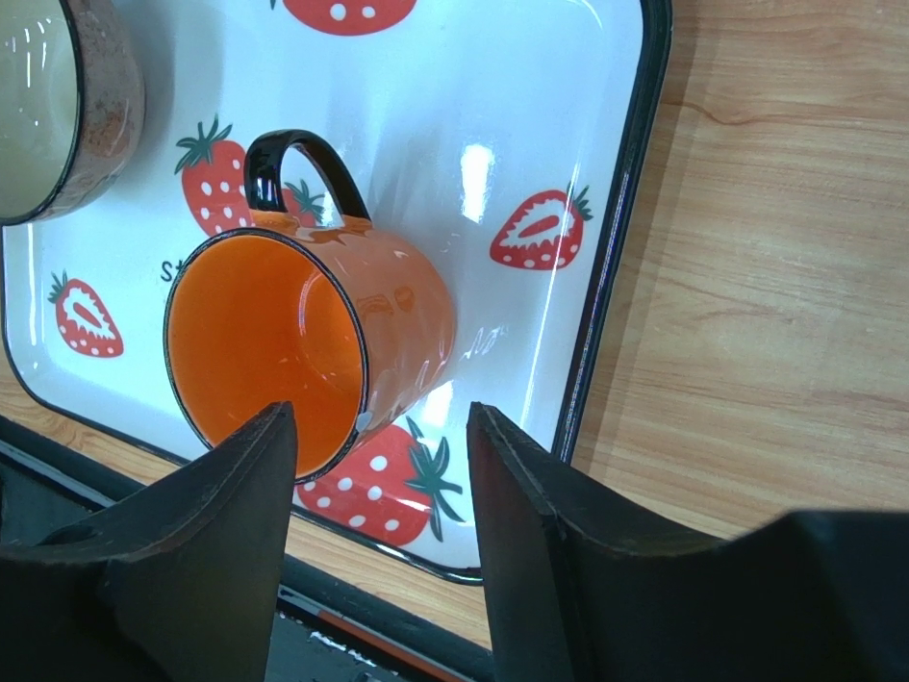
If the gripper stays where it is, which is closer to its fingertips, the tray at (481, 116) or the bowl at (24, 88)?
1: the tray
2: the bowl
1: the tray
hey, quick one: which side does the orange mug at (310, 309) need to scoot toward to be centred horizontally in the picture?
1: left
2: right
2: right
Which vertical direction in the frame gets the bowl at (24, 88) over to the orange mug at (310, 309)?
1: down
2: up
1: down
